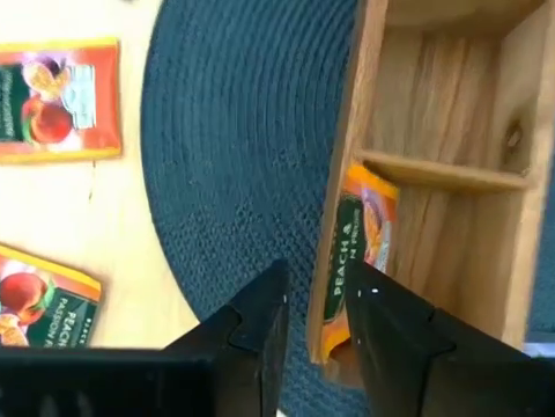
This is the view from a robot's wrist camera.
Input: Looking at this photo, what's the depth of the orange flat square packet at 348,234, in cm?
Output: That's 15.4 centimetres.
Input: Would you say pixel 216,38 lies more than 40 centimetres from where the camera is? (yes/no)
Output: no
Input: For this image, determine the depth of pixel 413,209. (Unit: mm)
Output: That's 194 millimetres.
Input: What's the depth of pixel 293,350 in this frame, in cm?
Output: Around 19.5 centimetres.
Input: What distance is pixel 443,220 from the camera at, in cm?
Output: It's roughly 19.2 centimetres from the lens.
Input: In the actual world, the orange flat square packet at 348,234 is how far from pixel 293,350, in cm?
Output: Best guess: 7.8 centimetres.
